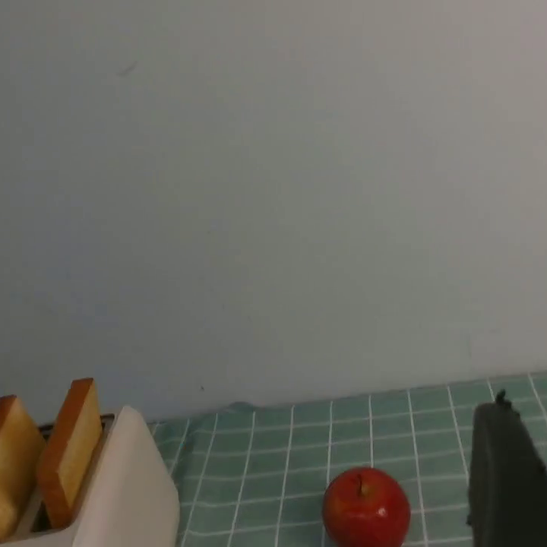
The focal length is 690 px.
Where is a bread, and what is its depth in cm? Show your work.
Pixel: (74, 437)
Opposite edges: (48, 516), (92, 379)
Apparent size = √((92 - 48)² + (516 - 379)²) = 144 px
Physical size ≈ 12.2 cm
Distance from the camera = focal length · physical size / apparent size = 690 · 12.2 / 144 = 58.5 cm
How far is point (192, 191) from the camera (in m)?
0.70
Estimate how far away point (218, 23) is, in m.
0.62
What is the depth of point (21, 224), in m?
0.73
